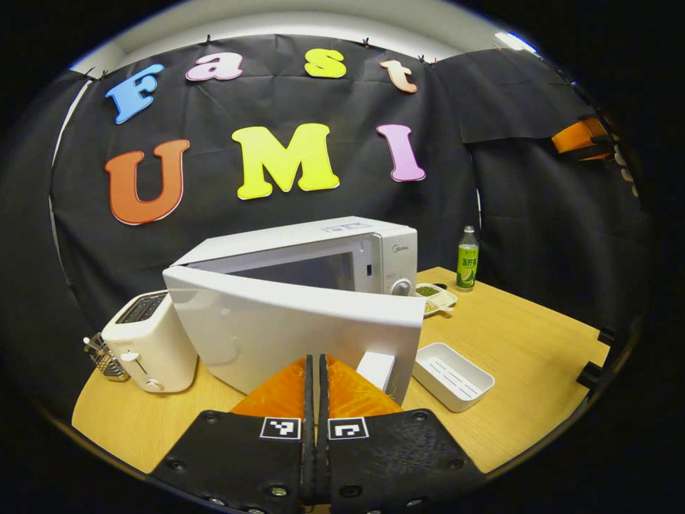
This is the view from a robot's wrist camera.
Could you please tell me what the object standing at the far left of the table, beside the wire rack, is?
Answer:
It is a white toaster with a lever on its front.
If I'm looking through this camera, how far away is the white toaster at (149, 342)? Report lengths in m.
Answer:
About 0.22m.
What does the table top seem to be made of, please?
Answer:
Light-coloured wood or wood laminate.
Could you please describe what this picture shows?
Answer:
A fisheye view from above a gripper shows a table with kitchen appliances, trays and a bottle, in front of a black curtain decorated with colourful letters.
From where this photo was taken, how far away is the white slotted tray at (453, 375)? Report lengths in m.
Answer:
Approximately 0.30m.
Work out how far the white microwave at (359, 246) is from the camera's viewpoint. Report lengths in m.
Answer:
I'd say 0.38m.
